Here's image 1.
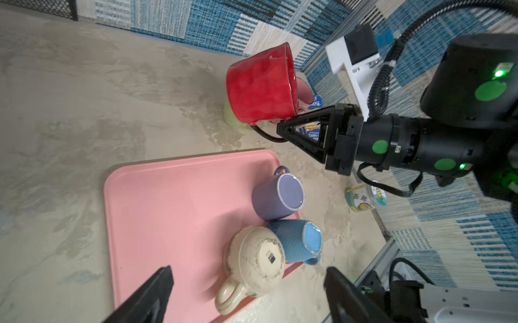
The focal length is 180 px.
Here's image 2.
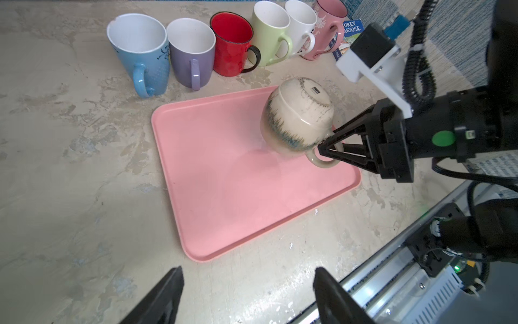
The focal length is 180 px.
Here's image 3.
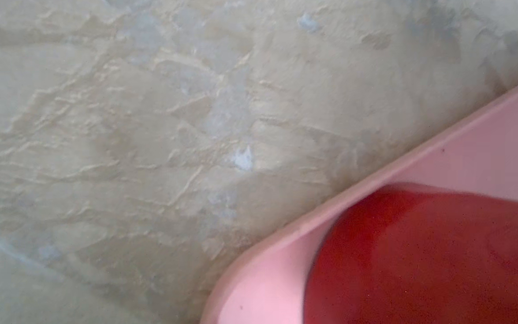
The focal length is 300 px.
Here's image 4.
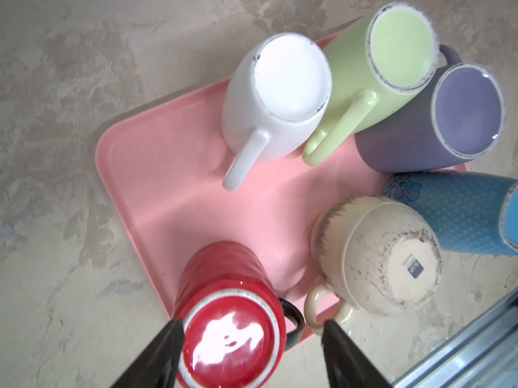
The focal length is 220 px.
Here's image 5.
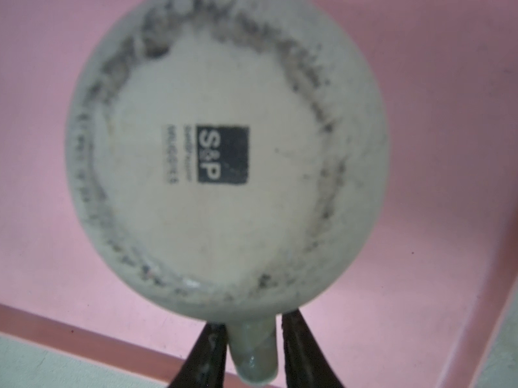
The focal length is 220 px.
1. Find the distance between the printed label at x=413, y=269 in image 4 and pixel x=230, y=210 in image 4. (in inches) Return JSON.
{"result_in": 6.5}
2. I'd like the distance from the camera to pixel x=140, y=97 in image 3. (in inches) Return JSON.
{"result_in": 3.6}
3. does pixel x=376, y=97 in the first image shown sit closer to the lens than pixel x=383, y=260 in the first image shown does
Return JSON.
{"result": true}
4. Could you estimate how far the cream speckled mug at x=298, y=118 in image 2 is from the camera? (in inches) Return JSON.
{"result_in": 9.2}
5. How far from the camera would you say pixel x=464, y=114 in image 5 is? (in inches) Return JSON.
{"result_in": 5.0}
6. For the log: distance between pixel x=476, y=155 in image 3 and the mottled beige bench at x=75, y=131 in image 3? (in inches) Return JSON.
{"result_in": 6.5}
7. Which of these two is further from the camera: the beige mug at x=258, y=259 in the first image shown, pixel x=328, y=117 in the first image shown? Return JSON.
{"result": "beige mug at x=258, y=259 in the first image shown"}
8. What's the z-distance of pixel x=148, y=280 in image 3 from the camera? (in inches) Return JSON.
{"result_in": 3.7}
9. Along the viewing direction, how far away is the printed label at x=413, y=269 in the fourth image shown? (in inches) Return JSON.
{"result_in": 6.7}
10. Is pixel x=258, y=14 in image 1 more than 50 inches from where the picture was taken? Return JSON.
{"result": false}
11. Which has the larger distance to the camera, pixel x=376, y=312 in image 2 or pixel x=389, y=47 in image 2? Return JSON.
{"result": "pixel x=376, y=312 in image 2"}
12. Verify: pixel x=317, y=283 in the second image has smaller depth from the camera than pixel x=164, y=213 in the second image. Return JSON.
{"result": true}
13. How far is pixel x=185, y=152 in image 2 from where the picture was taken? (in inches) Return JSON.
{"result_in": 12.9}
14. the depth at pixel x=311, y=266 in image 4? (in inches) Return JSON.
{"result_in": 9.9}
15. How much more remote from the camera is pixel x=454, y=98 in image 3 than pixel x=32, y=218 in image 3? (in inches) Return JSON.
{"result_in": 2.8}
